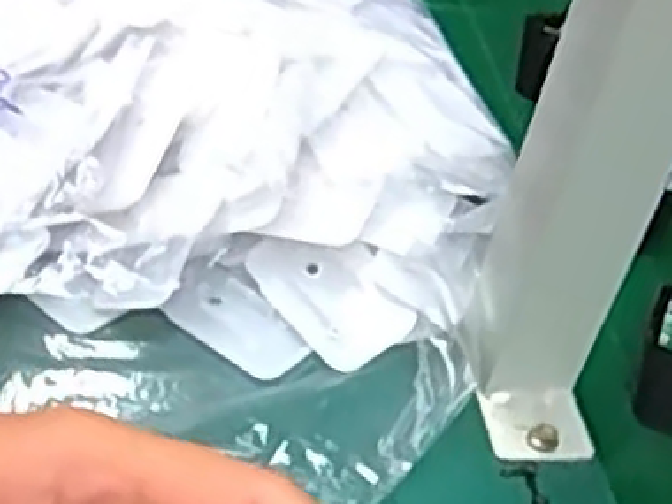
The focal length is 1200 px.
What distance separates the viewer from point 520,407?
479 millimetres

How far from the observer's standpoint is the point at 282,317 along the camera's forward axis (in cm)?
49.3

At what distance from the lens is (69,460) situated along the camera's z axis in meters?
0.24

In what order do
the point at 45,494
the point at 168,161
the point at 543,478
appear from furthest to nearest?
the point at 168,161
the point at 543,478
the point at 45,494

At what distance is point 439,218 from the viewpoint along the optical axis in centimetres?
49.6

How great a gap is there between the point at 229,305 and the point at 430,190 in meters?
0.10

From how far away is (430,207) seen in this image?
497mm

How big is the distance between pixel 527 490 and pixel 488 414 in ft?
0.12

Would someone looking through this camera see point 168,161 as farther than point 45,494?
Yes

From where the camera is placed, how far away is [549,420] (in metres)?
0.47

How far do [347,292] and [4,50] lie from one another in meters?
0.18

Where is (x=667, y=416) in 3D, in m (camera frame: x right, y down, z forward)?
(0.136, 0.068, 0.505)

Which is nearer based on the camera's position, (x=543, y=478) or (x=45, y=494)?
(x=45, y=494)

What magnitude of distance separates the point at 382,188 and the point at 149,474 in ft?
0.89

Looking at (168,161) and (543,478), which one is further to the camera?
(168,161)

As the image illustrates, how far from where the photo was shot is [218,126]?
511 mm

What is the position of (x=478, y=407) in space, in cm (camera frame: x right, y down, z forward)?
(5.6, 6.1, 47.4)

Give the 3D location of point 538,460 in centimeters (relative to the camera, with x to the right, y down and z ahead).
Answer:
(7.7, 8.0, 46.1)

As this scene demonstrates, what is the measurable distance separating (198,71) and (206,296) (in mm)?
96

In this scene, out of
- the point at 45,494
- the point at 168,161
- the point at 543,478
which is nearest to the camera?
the point at 45,494

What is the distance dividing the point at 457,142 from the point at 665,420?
14.3 centimetres

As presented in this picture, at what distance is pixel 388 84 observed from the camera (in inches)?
20.64

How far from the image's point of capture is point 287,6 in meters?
0.53
